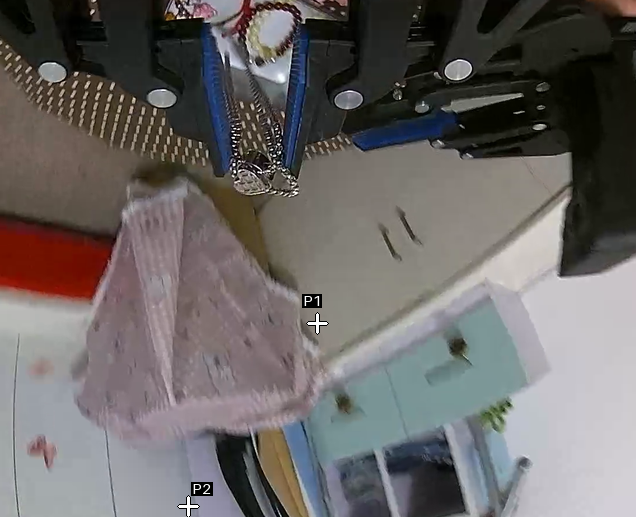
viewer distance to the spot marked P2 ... 115.4 cm
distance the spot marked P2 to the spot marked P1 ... 97.0 cm
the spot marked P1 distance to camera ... 108.2 cm
